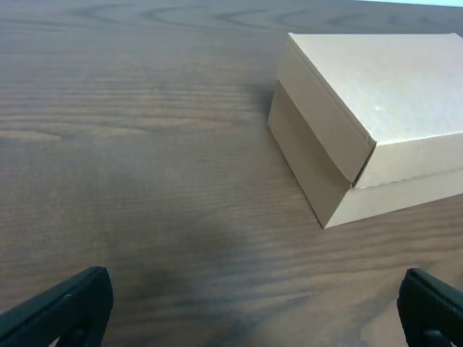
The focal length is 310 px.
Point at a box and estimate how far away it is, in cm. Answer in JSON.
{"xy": [403, 120], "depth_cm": 20.0}
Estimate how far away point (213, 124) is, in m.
0.32
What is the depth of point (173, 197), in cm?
25.7
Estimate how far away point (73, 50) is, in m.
0.37
